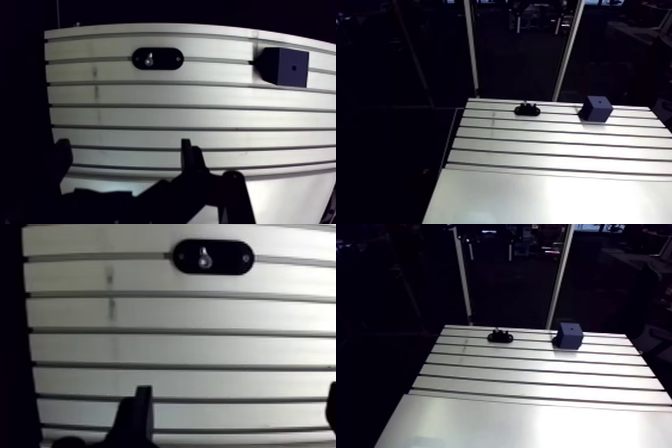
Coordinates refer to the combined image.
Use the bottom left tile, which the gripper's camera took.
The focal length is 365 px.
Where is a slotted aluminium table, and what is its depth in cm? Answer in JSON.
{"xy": [252, 350], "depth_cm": 49.6}
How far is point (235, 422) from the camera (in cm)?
52.6
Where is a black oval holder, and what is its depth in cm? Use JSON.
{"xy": [228, 258], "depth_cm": 44.8}
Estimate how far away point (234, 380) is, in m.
0.508
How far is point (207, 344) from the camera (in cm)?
49.3
